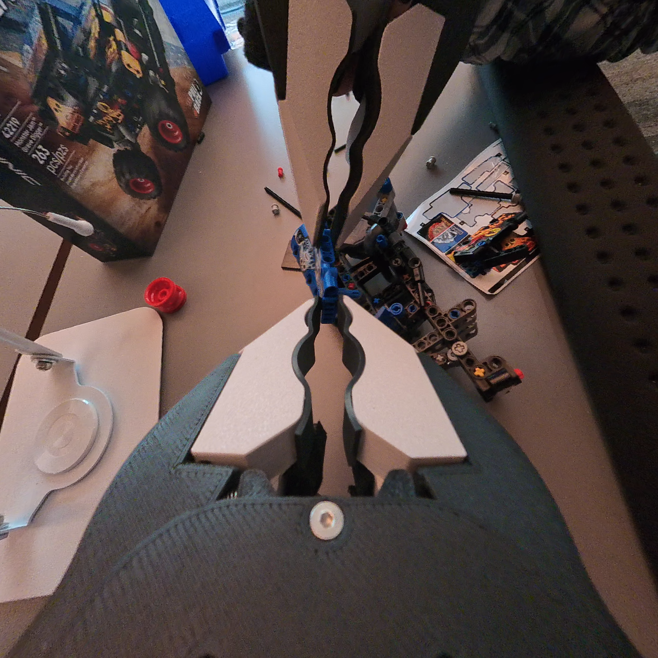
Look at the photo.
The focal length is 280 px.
Of the spot at pixel (589, 92) and the spot at pixel (163, 129), which has the smaller depth?
1: the spot at pixel (163, 129)
2: the spot at pixel (589, 92)

2

is the camera less than 500 mm away from the sticker sheet @ (473, 220)
1: Yes
2: No

1

Nearer to camera: the stickered panel @ (322, 270), or the red wheel hub @ (165, 294)?
1: the red wheel hub
2: the stickered panel

2

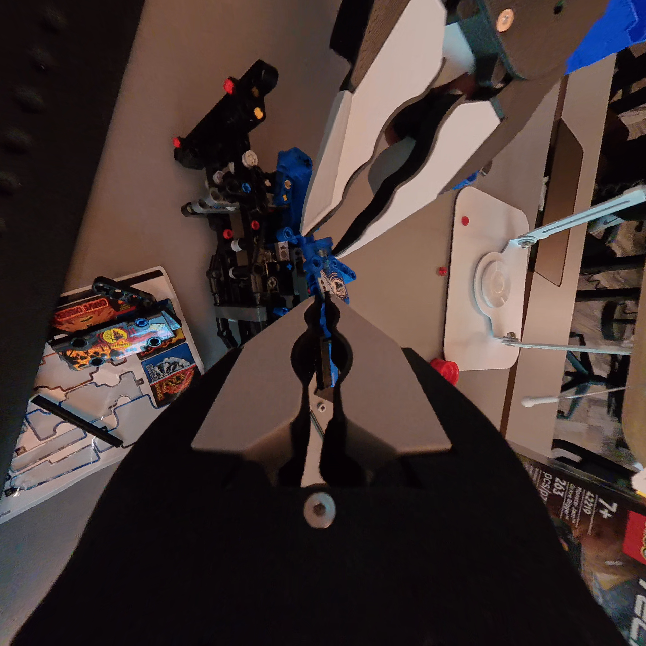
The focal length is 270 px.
Of the spot at pixel (5, 571) and the spot at pixel (584, 534), which has the smaller depth?
1: the spot at pixel (584, 534)
2: the spot at pixel (5, 571)

2

is the camera less than 300 mm away from the sticker sheet @ (105, 402)
1: No
2: Yes

2

Nearer to camera: the spot at pixel (299, 184), or the spot at pixel (624, 336)?
1: the spot at pixel (624, 336)
2: the spot at pixel (299, 184)

2

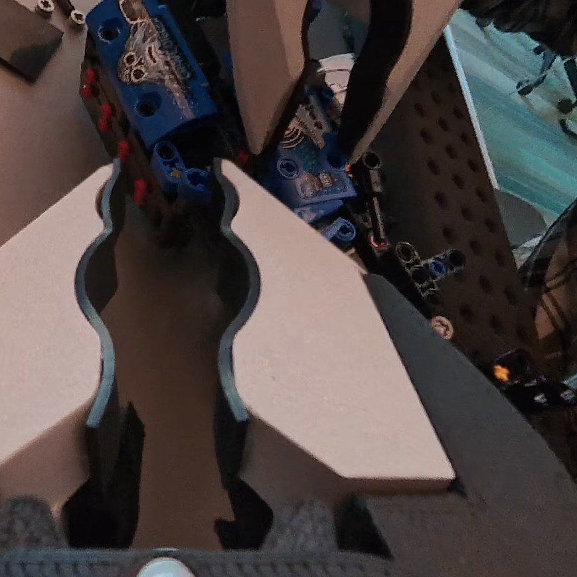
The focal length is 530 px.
Of the black tile @ (10, 34) and the lego model @ (147, 70), which has the smaller depth?
1: the black tile
2: the lego model

2

is the camera less than 270 mm away from the spot at pixel (239, 87)
1: No
2: Yes

2

Nearer to camera: the spot at pixel (438, 416), or the spot at pixel (348, 202)?
1: the spot at pixel (438, 416)
2: the spot at pixel (348, 202)

1

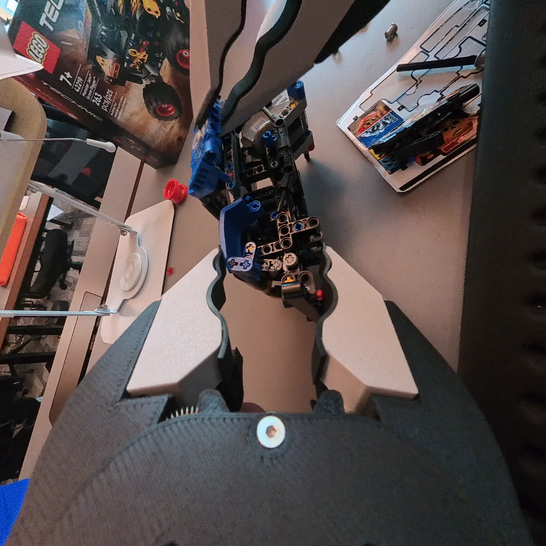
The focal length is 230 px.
Of the single black-and-blue lego chassis @ (267, 224) and the grey table @ (369, 251), which has the smaller depth?
1: the grey table
2: the single black-and-blue lego chassis

2

is the camera less than 160 mm away from the spot at pixel (105, 358)
1: Yes
2: No

1

Nearer to camera: the spot at pixel (73, 62), or the spot at pixel (151, 24)?
1: the spot at pixel (73, 62)
2: the spot at pixel (151, 24)

1

